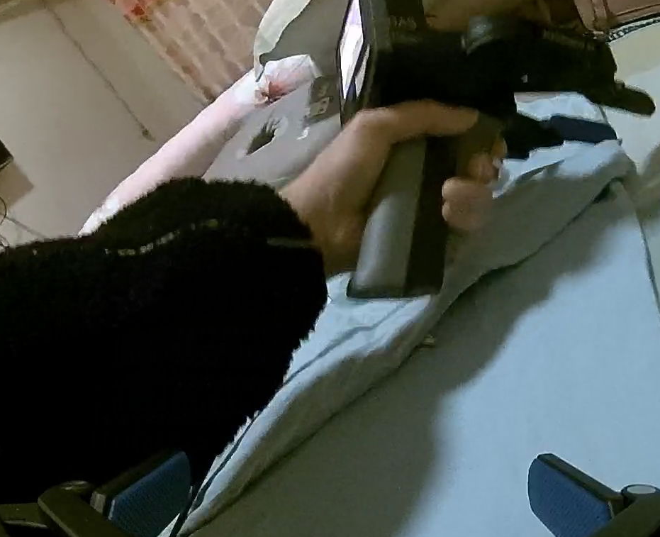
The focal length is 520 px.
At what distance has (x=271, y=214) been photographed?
0.259m

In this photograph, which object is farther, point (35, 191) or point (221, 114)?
point (35, 191)

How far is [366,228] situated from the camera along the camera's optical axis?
0.261 m

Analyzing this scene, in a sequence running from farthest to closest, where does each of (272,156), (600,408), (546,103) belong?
(272,156) → (546,103) → (600,408)

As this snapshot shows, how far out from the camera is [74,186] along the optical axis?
91.28 inches

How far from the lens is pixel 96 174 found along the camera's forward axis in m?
2.445

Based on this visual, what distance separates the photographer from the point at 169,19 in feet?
8.595

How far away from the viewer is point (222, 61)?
2.692 metres

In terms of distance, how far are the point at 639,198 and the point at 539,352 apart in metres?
0.120

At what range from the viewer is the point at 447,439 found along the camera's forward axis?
21.1 centimetres

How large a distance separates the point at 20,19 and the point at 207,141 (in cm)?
219.9

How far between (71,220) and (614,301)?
2.446m

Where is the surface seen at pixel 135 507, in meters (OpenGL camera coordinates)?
(-0.041, -0.048, -0.095)

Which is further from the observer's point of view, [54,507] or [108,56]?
[108,56]

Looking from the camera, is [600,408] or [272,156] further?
[272,156]

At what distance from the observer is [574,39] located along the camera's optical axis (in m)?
0.237

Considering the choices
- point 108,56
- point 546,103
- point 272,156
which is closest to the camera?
point 546,103

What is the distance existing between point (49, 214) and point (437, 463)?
7.830ft

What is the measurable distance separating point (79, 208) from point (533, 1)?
2.200 m

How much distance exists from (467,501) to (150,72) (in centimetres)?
314.3

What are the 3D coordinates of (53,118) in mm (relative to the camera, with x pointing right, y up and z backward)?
(-1378, 784, -2315)

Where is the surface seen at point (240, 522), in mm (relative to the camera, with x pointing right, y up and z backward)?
(-48, -130, -249)

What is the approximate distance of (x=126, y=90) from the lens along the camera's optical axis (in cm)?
276.0
